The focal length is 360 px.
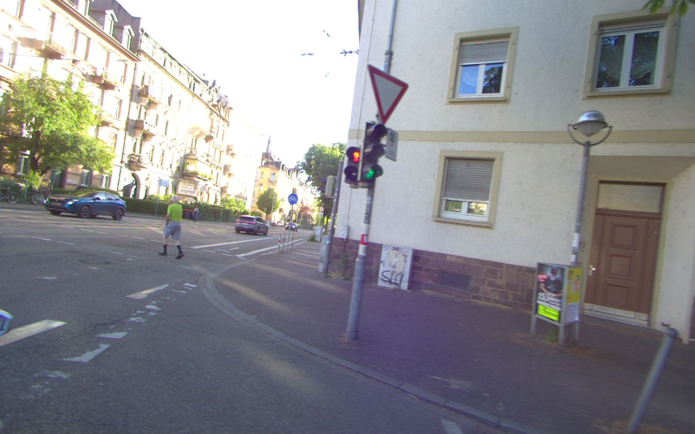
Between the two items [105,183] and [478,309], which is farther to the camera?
[105,183]

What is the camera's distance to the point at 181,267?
9.50m

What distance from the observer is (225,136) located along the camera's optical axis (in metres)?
63.7

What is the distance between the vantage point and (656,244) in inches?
305

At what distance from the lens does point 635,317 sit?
7.82 m

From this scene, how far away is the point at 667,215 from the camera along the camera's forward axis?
7.56m

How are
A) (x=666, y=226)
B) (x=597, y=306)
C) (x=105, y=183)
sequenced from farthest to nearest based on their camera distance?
1. (x=105, y=183)
2. (x=597, y=306)
3. (x=666, y=226)

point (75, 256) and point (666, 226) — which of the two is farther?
point (75, 256)

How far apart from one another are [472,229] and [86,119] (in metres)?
29.7

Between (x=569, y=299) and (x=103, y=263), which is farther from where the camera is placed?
(x=103, y=263)

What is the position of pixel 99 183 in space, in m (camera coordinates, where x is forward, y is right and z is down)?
(35.72, -24.96, -4.15)

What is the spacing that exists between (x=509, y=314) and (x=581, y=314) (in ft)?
6.52

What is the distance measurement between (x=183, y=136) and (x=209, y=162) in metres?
6.94

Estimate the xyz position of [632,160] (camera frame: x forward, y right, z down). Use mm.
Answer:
(7529, 5978, -1338)

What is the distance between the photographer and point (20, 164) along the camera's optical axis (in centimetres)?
2803

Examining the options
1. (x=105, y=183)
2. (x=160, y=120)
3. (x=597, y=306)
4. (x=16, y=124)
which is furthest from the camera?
(x=160, y=120)

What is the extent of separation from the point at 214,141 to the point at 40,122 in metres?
36.7

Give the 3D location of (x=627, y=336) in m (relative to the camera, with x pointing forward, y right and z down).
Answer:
(6.95, 5.42, 2.06)

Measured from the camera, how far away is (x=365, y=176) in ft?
16.1

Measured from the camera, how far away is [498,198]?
8.62 m

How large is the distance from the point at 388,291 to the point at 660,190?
6.59 m

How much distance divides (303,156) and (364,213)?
39.4 m

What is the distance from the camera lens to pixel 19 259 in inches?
280
